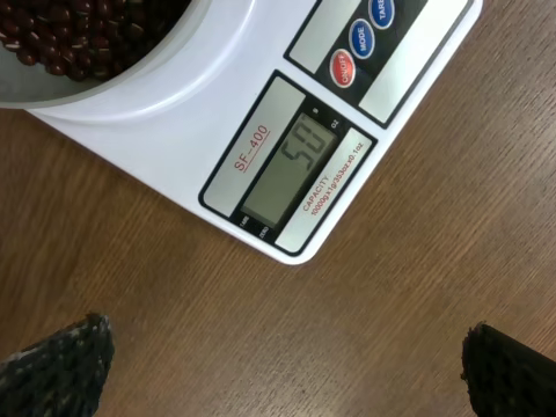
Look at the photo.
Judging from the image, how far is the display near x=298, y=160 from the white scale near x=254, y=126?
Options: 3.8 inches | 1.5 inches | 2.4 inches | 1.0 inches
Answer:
1.0 inches
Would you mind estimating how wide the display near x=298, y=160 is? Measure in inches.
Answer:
0.8 inches
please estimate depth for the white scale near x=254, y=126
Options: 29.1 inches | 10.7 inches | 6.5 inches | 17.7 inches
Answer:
6.5 inches
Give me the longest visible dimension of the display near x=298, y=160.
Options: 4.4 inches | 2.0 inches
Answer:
2.0 inches
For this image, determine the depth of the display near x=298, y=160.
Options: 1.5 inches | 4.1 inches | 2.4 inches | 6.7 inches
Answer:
6.7 inches
